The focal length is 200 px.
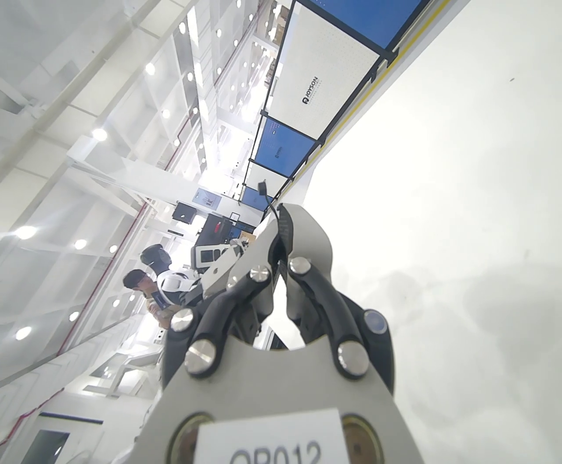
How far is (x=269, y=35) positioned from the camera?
5.15 metres

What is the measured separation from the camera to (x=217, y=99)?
5.14 m

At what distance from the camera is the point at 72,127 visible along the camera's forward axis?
112.20 inches

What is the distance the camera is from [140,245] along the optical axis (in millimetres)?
4829

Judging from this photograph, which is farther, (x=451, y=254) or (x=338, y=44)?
(x=338, y=44)

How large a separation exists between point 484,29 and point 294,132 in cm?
284.3

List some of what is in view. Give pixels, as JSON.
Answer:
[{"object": "zip tie", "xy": [264, 187]}]

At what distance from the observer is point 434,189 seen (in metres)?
0.23

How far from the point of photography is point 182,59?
4107mm

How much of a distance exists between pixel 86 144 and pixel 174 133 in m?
2.05

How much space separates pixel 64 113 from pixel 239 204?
9.622 ft

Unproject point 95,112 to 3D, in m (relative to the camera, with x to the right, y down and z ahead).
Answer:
(-3.011, -1.626, 2.987)

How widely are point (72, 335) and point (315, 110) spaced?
6301mm

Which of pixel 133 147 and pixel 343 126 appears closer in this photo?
pixel 343 126

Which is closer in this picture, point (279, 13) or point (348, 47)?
point (348, 47)

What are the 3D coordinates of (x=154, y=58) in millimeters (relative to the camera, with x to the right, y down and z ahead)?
(-2478, -2861, 3502)

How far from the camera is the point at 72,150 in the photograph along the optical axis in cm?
271.4

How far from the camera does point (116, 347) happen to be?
4739mm
